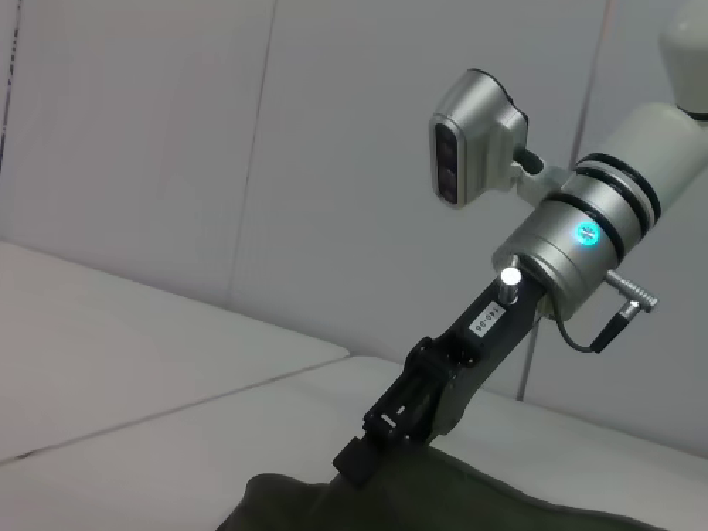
Q: depth from camera for point x=2, y=428
Tell me briefly.
A: Maybe 57.2 cm.
Q: Point x=332, y=428 and point x=104, y=467: which of them is farther from the lens? Answer in a sentence.
A: Point x=332, y=428 sits farther back.
Q: distance between point x=190, y=487 and point x=2, y=428? Tell me briefly.
A: roughly 13.7 cm
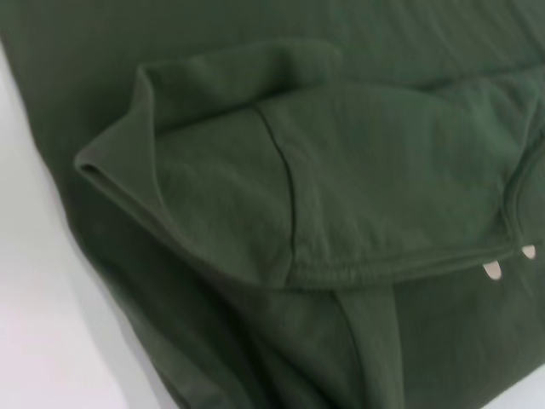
Q: depth from camera for point x=213, y=40
Tell me briefly.
A: Maybe 25.8 cm.
Q: Point x=44, y=320 and point x=60, y=17: which of them is farther from the lens? Answer in a sentence.
A: Point x=60, y=17 sits farther back.
Q: distance between point x=60, y=17 and point x=103, y=378? Tell me briefly.
A: roughly 15.2 cm
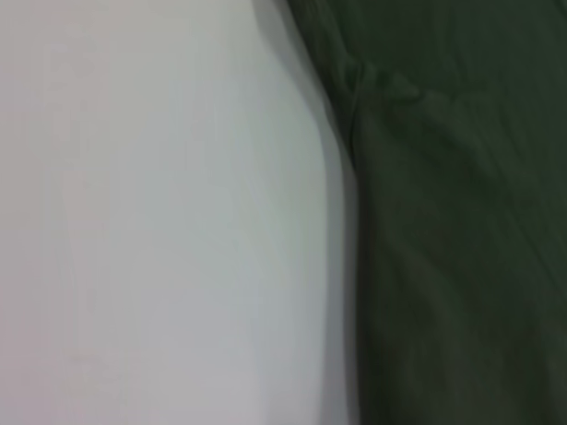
Q: depth from camera for point x=435, y=176
Tell me briefly.
A: Maybe 27.8 cm.
Q: Point x=460, y=294 and point x=130, y=323: which of them is farther from the lens? Answer in a sentence.
A: Point x=460, y=294 sits farther back.
Q: distance between point x=435, y=176 and point x=130, y=323? Tell me briefly.
A: roughly 16.3 cm
